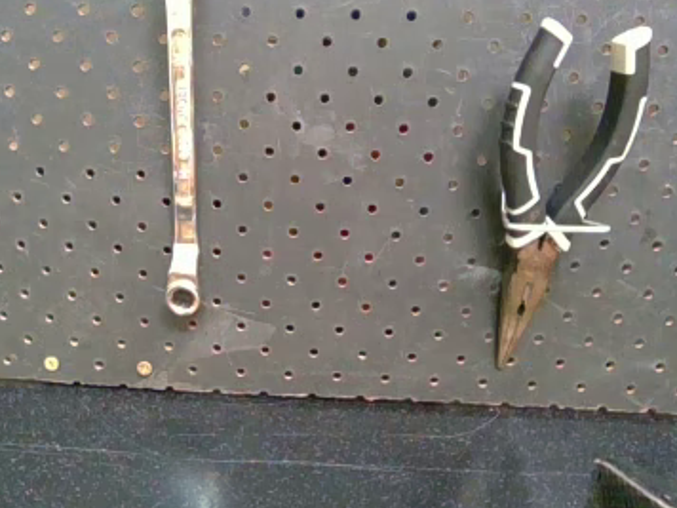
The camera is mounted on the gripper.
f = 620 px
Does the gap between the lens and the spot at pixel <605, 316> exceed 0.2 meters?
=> Yes
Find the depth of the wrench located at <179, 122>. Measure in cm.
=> 29.1
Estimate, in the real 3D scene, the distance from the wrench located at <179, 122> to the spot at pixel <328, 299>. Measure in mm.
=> 116
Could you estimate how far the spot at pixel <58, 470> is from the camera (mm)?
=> 278
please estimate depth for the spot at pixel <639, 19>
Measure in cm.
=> 29.7
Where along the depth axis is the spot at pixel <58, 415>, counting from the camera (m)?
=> 0.310
